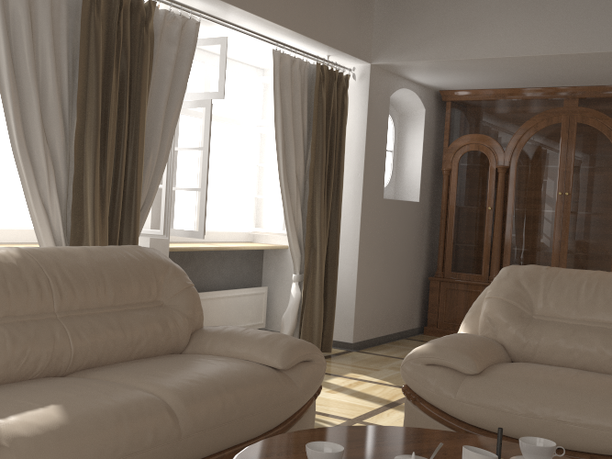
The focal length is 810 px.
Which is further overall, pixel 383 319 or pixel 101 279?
pixel 383 319

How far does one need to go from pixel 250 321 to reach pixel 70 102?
313 centimetres

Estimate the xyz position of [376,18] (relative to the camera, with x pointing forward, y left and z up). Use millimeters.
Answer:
(6521, -556, 1669)

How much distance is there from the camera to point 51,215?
155 inches

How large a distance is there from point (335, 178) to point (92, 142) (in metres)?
2.72

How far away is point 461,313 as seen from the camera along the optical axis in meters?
7.61

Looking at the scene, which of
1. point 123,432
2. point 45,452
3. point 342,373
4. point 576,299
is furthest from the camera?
point 342,373

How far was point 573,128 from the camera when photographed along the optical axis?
283 inches

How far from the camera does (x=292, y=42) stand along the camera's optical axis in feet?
19.2

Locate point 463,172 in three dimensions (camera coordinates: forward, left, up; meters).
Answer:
(7.66, -1.46, 0.53)

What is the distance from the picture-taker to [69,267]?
313 cm

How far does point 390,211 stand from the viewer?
7067 millimetres

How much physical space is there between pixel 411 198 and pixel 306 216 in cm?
174

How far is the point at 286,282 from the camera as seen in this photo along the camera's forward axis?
6906 millimetres

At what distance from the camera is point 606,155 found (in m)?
7.05

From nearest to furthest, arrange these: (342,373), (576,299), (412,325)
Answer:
(576,299) < (342,373) < (412,325)

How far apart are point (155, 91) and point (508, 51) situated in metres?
2.76

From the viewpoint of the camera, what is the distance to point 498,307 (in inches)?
158

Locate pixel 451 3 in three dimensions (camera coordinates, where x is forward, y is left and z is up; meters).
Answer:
(6.22, -1.09, 1.70)

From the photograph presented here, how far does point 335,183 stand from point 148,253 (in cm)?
295

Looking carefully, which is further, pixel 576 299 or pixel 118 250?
pixel 576 299

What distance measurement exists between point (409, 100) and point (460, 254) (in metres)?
1.50

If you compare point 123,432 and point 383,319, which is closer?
point 123,432
